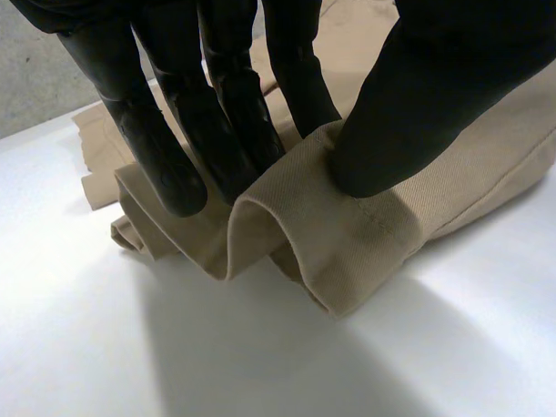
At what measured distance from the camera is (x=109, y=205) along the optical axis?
0.402m

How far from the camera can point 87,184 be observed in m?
0.431

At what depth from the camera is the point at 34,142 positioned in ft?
1.878

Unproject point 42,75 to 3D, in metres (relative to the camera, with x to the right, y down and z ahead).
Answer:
(-0.410, -0.232, 0.617)

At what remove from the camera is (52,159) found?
1.668ft

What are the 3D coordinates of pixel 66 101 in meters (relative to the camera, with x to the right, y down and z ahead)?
(-0.386, -0.196, 0.648)

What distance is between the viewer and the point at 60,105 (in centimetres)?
64.5

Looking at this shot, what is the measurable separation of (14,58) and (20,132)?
0.398 ft

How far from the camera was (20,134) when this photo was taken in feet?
2.022

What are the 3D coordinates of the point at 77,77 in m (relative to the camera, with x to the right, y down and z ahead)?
(-0.362, -0.237, 0.643)

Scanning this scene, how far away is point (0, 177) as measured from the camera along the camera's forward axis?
497 millimetres

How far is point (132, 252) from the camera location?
1.107 ft

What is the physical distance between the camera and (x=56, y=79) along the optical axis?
62.9 cm
